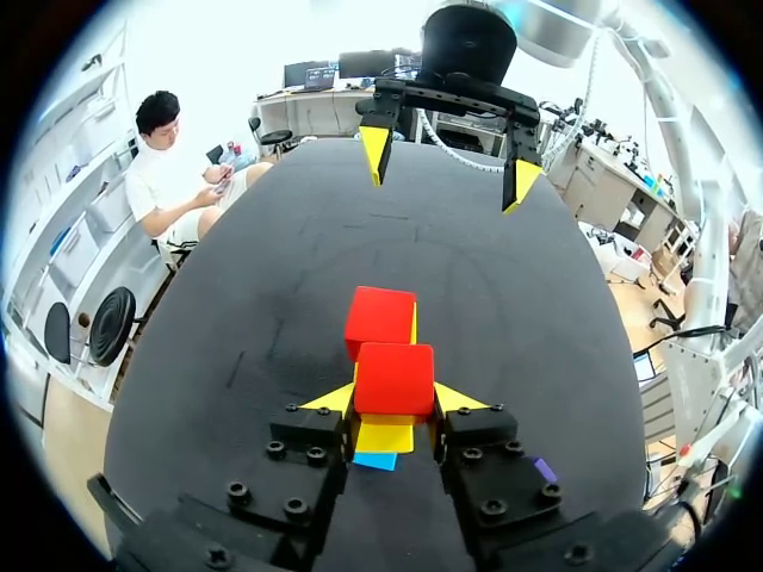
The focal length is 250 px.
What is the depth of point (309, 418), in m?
0.07
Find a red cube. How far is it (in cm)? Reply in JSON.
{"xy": [396, 372], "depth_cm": 9.5}
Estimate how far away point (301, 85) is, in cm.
201.8
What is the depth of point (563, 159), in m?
1.65
